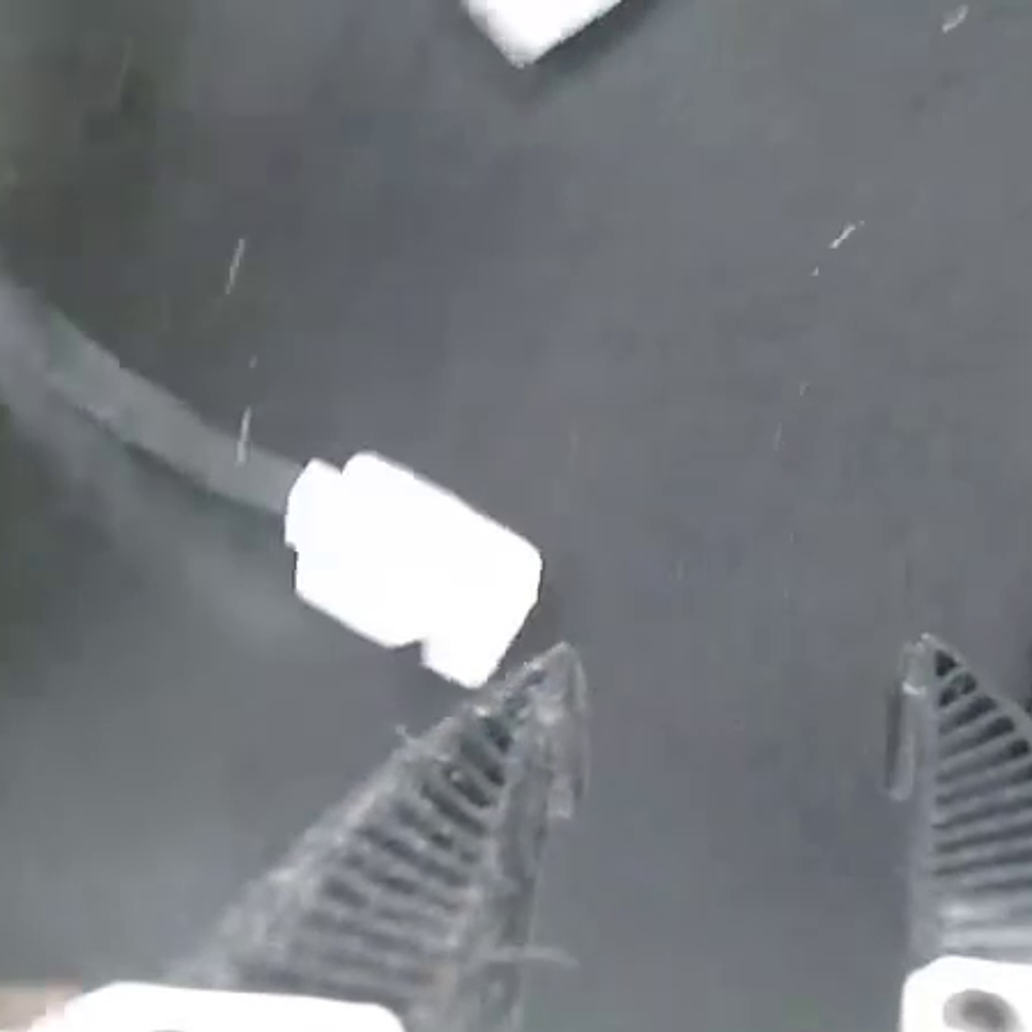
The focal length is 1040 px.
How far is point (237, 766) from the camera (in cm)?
24.5
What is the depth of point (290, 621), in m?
0.244
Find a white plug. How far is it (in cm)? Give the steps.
Position in the image: (403, 561)
Opposite edges: (290, 495), (517, 631)
Size in the image = sqrt((517 - 290)**2 + (631 - 495)**2) = 265 px
Actual size ~ 6.0 cm
Distance = focal length * actual size / size in the image = 1040 * 6.0 / 265 = 23.5 cm
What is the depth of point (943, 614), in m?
0.279
